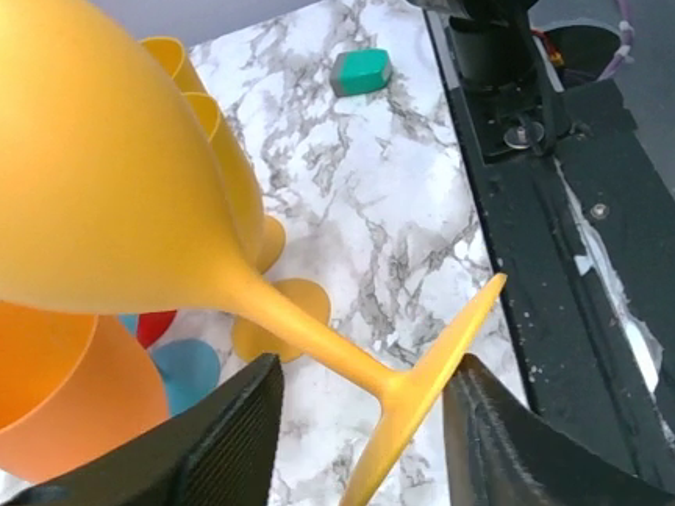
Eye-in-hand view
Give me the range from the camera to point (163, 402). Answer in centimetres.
33.7 centimetres

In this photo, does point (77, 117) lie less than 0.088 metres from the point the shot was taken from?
No

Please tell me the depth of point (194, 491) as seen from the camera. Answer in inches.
3.2 inches

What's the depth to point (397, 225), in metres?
0.505 metres

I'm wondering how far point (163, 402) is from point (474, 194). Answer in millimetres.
279 millimetres

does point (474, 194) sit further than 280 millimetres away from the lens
Yes

